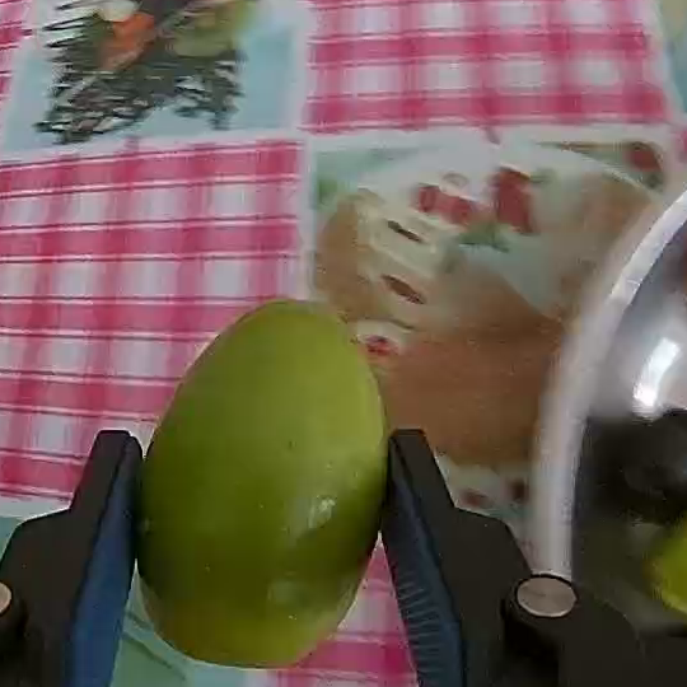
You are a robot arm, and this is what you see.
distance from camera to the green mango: 10 centimeters.
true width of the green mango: 3 centimeters.
